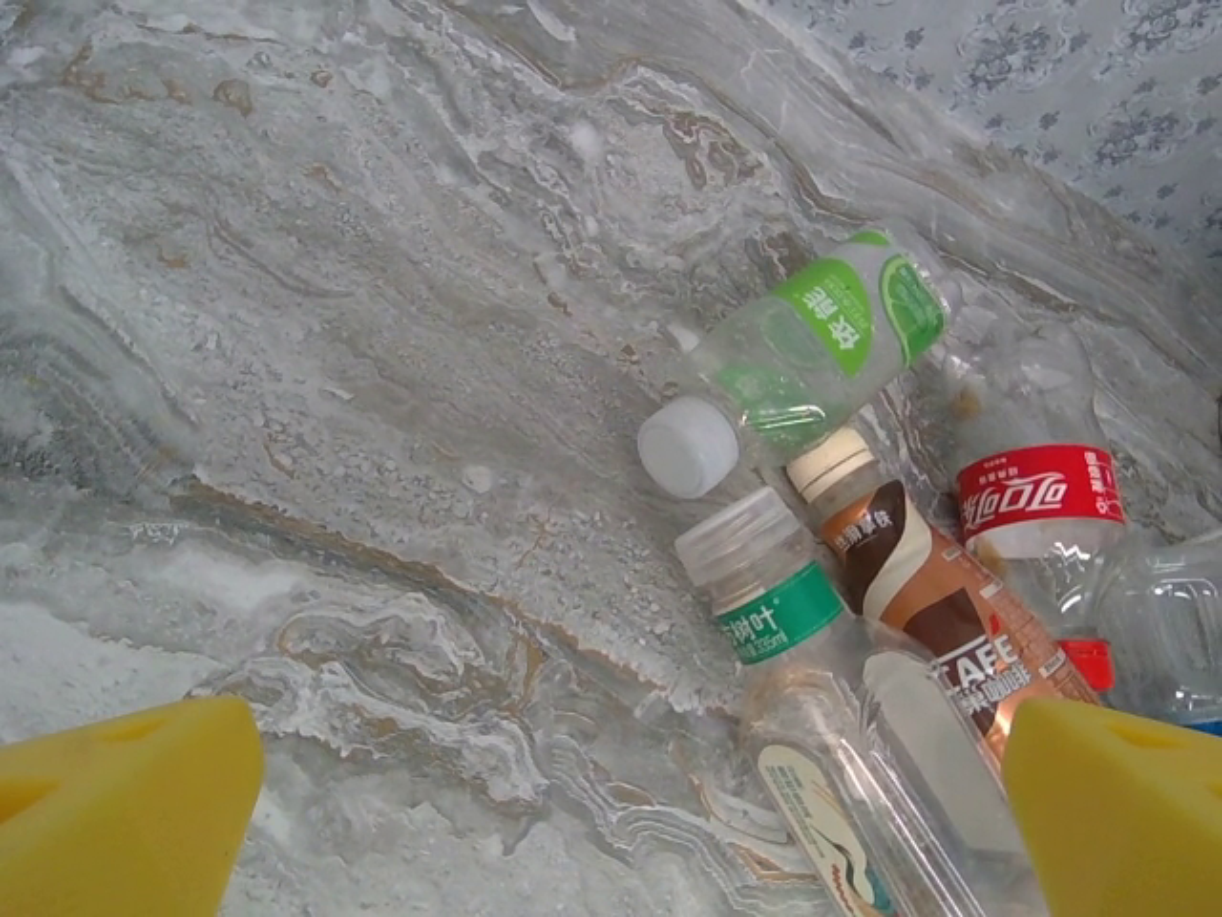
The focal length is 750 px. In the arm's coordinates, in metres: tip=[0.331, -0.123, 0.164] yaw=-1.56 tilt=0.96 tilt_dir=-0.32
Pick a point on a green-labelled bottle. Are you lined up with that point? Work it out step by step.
Green-labelled bottle: at (810, 356)
Where the gripper would land if lowered vertically: (412, 781)
Error right in the image ≈ 0.107 m
Error up in the image ≈ 0.136 m
Image right, in the arm's axes = (cos(yaw), sin(yaw)) = (cos(-1.56), sin(-1.56)) = (0.011, -1.000)
Image up, in the arm's axes = (-sin(yaw), cos(yaw)) = (1.000, 0.011)
Move = error right × image right + error up × image up = 0.107 × (0.011, -1.000) + 0.136 × (1.000, 0.011) = (0.137, -0.106) m
Target = tip + move = (0.331, -0.123) + (0.137, -0.106) = (0.468, -0.229) m
Length of the move = √(0.137² + (-0.106)²) = 0.173 m
Lined up (within 0.02 m)? 0.173 ≥ 0.02, so no
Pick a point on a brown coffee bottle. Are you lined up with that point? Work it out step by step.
Brown coffee bottle: at (936, 610)
Where the gripper would land if lowered vertically: (412, 781)
Error right in the image ≈ 0.166 m
Error up in the image ≈ 0.057 m
Image right, in the arm's axes = (cos(yaw), sin(yaw)) = (cos(-1.56), sin(-1.56)) = (0.011, -1.000)
Image up, in the arm's axes = (-sin(yaw), cos(yaw)) = (1.000, 0.011)
Move = error right × image right + error up × image up = 0.166 × (0.011, -1.000) + 0.057 × (1.000, 0.011) = (0.059, -0.165) m
Target = tip + move = (0.331, -0.123) + (0.059, -0.165) = (0.390, -0.288) m
Length of the move = √(0.059² + (-0.165)²) = 0.175 m
Lined up (within 0.02 m)? 0.175 ≥ 0.02, so no
